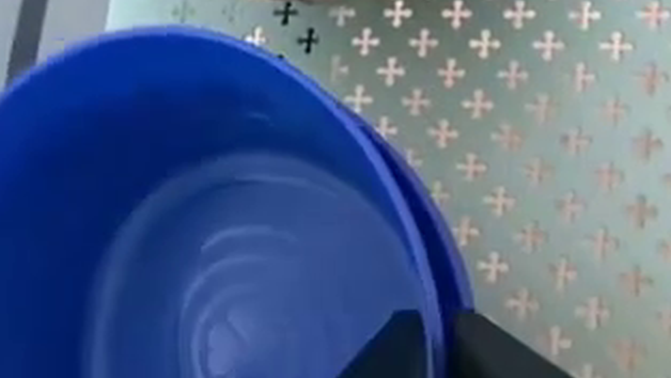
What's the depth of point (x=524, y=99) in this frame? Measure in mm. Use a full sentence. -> Point (x=524, y=99) is at a depth of 164 mm.
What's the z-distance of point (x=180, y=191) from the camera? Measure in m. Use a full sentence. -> Point (x=180, y=191) appears at a camera distance of 0.153 m.
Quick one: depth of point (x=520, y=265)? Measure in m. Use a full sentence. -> The camera is separated from point (x=520, y=265) by 0.157 m.
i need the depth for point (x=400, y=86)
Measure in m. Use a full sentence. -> From where the picture was taken, point (x=400, y=86) is about 0.178 m away.
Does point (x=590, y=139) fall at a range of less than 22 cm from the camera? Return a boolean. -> true
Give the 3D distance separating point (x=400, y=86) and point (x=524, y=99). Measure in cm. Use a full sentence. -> Taking depth into account, point (x=400, y=86) and point (x=524, y=99) are 3.2 cm apart.
